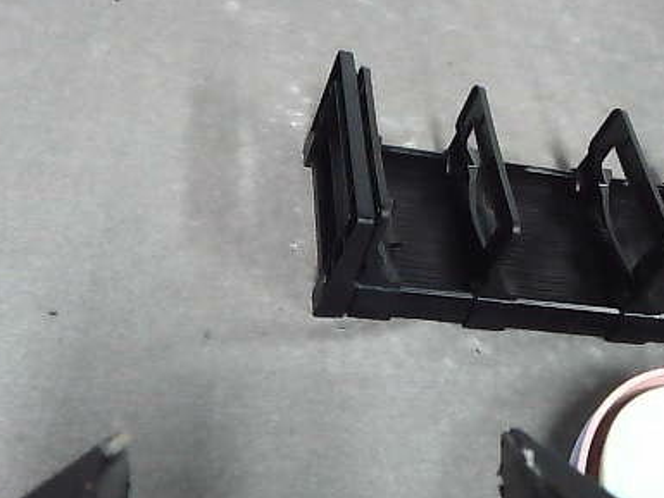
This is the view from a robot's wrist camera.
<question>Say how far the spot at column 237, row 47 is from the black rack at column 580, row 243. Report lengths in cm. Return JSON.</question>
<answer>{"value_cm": 25.0}</answer>
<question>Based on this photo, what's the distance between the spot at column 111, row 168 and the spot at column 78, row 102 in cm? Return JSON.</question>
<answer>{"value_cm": 5.2}</answer>
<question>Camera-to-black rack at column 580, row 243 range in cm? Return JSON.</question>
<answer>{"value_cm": 46.9}</answer>
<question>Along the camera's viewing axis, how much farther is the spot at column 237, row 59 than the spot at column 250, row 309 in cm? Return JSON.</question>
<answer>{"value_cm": 11.3}</answer>
